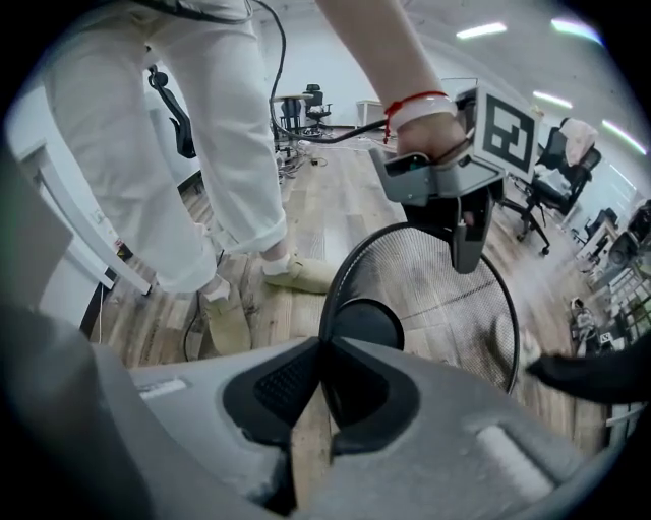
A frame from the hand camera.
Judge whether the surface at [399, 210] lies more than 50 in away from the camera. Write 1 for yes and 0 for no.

0

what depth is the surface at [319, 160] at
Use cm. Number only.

132.2

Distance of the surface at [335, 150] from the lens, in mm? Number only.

1582

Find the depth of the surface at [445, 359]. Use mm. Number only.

334

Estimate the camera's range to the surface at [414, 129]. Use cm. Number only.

9.9

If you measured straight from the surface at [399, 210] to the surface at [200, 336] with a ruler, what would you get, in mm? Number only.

1067

